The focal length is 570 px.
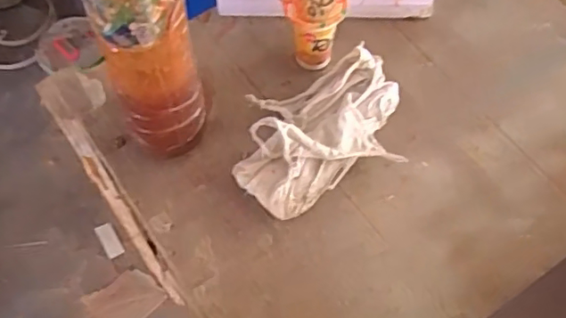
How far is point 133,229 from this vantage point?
0.95 m

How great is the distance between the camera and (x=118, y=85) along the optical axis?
545mm

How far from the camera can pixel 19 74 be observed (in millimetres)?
1666

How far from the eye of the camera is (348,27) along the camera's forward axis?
2.409 feet

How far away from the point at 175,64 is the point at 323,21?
7.38 inches

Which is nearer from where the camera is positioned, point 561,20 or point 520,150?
point 520,150

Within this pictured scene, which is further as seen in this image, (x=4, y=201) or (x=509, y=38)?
(x=4, y=201)

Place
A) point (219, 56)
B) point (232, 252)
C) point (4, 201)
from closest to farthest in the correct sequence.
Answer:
1. point (232, 252)
2. point (219, 56)
3. point (4, 201)

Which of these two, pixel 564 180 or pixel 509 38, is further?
pixel 509 38

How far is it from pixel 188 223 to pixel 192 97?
0.436 feet

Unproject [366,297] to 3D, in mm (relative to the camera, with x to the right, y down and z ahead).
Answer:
(86, 143, 570)

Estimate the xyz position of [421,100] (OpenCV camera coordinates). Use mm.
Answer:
(168, -70, 694)

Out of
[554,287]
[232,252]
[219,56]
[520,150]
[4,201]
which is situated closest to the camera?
[554,287]

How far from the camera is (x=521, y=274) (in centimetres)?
57.0

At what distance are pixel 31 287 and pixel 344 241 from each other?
1.07 metres

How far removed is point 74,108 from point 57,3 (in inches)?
53.32

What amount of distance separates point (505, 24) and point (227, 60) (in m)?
0.36

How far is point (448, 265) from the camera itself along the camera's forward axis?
0.59 metres

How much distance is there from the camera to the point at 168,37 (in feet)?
1.63

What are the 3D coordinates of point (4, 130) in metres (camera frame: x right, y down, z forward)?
(-0.753, -0.073, 1.590)

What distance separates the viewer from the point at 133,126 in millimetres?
594

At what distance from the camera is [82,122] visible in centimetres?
66.1

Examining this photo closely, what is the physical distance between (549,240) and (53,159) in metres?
1.35
